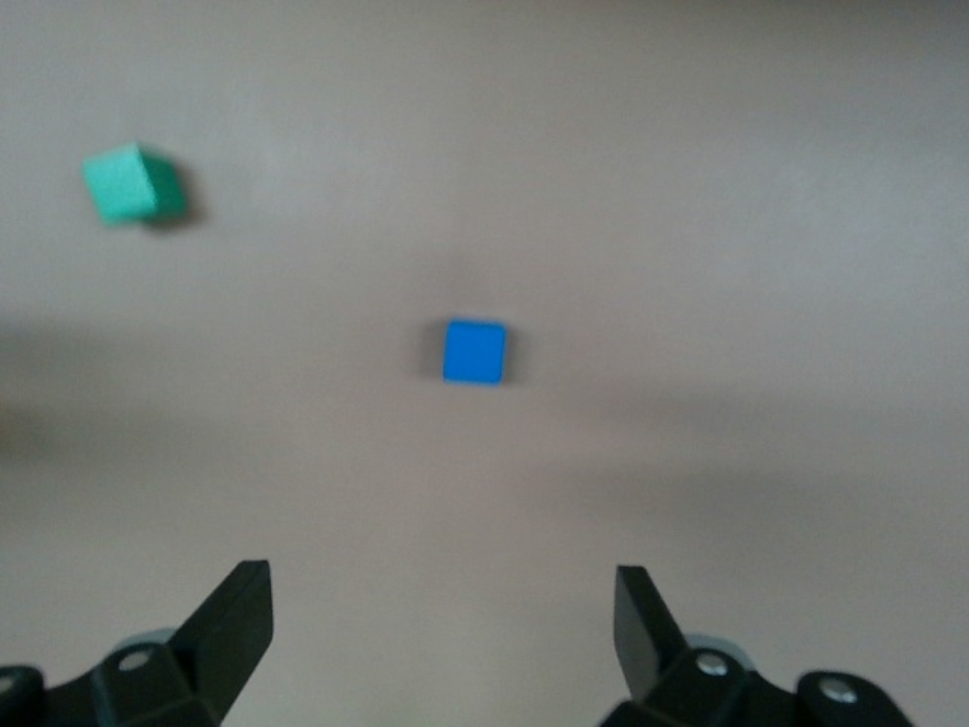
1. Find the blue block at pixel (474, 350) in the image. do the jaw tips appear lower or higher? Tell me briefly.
In the image, the jaw tips appear lower than the blue block at pixel (474, 350).
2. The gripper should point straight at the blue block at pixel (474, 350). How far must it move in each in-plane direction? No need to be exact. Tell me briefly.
The offset is 0 centimetres right and 3 centimetres up.
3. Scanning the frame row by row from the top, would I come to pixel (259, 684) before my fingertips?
Nope.
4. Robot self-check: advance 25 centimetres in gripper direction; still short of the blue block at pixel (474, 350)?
Yep.
